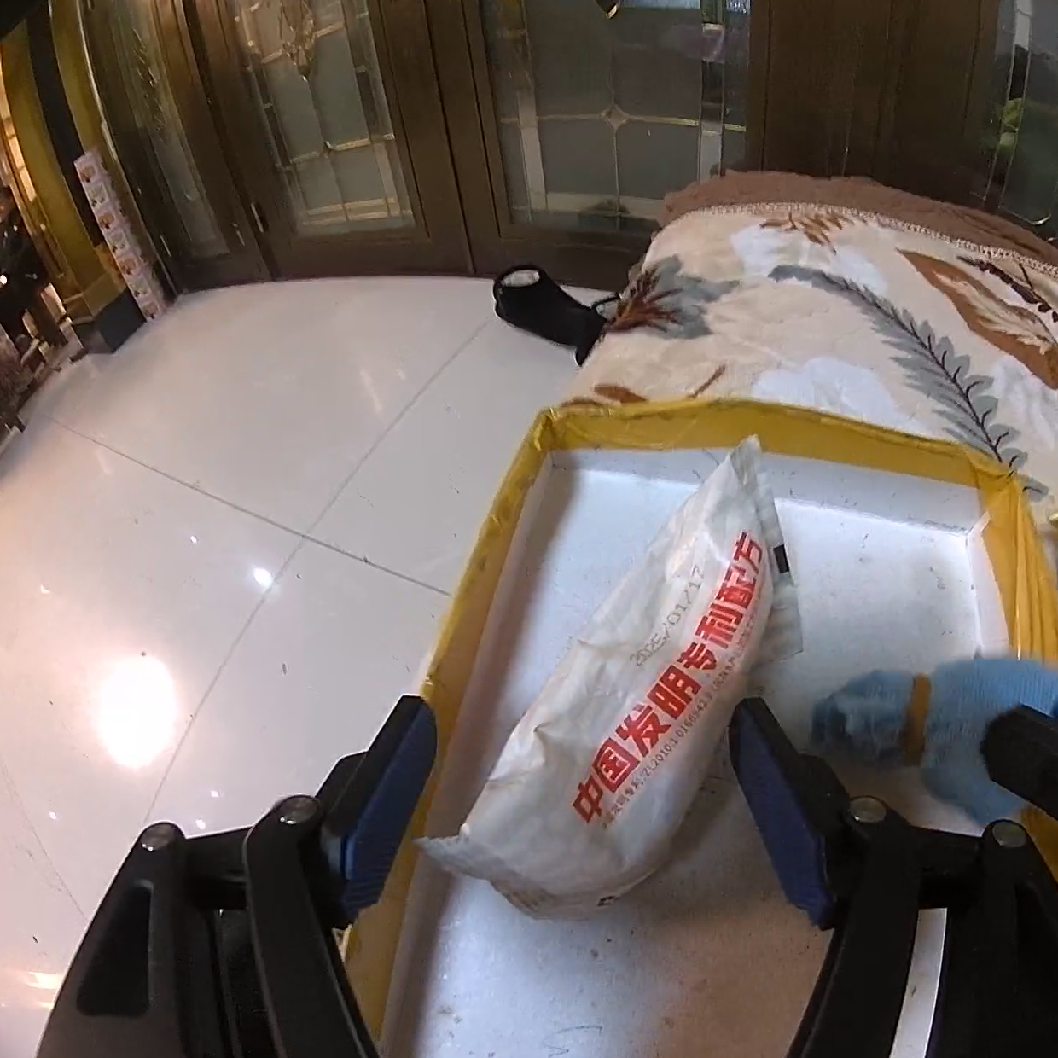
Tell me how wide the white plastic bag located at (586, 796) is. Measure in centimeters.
My estimate is 4.0 centimeters.
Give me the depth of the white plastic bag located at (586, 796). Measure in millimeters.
Maybe 97 millimeters.
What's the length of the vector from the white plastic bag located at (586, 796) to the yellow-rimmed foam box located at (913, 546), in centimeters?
Somewhere around 16.2 centimeters.
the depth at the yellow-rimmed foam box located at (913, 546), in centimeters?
Looks like 17.8 centimeters.
